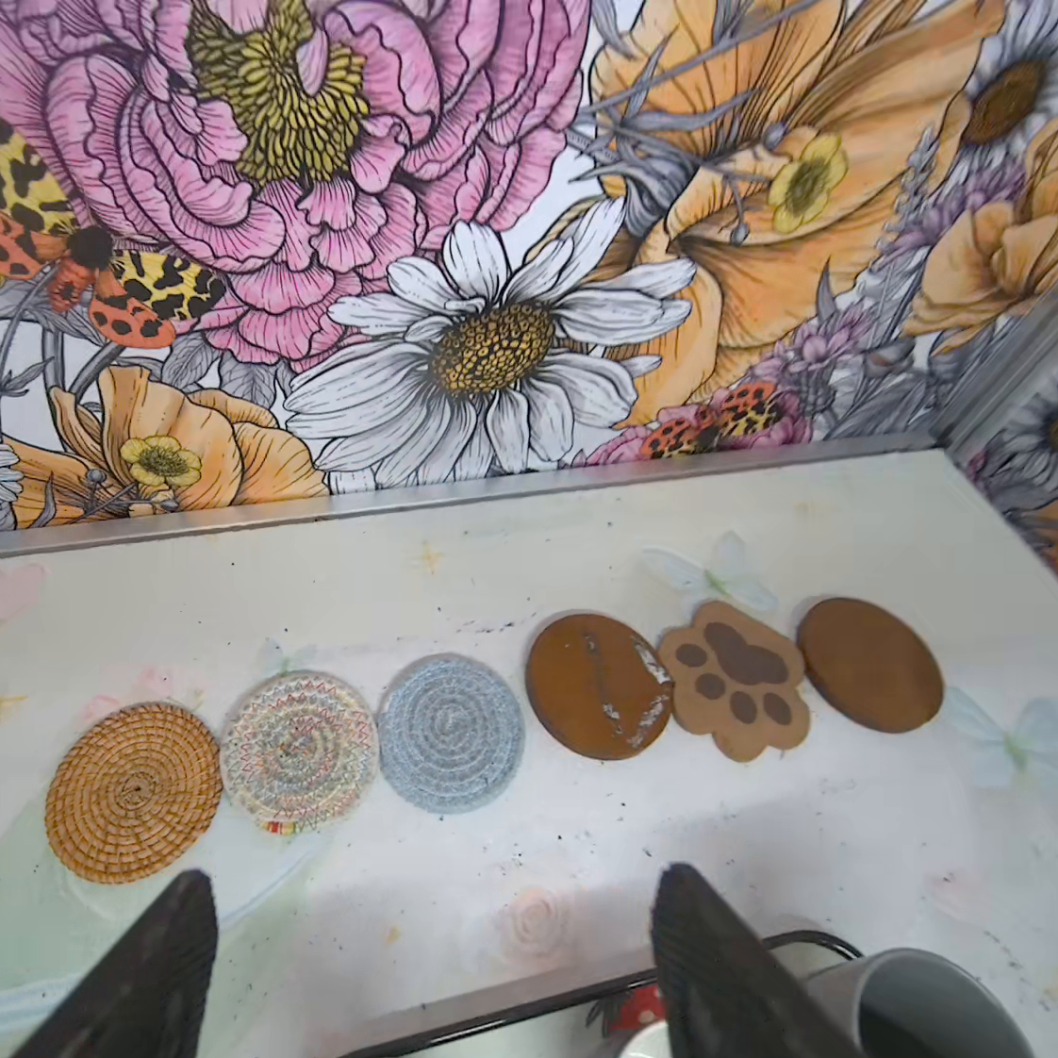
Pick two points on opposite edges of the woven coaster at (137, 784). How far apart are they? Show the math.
Real size ≈ 10.6 cm
Opposite edges: (78, 739), (187, 848)
Size in the image = sqrt((187 - 78)^2 + (848 - 739)^2) = 154 px
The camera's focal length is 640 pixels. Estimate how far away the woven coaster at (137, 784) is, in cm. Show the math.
Depth = focal length * real size / size in the image = 640 * 10.6 / 154 = 44.1 cm
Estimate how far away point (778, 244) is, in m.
0.507
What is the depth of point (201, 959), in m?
0.090
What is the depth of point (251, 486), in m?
0.581
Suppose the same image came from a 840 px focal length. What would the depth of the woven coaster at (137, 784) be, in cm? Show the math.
Depth = focal length * real size / size in the image = 840 * 10.6 / 154 = 57.8 cm
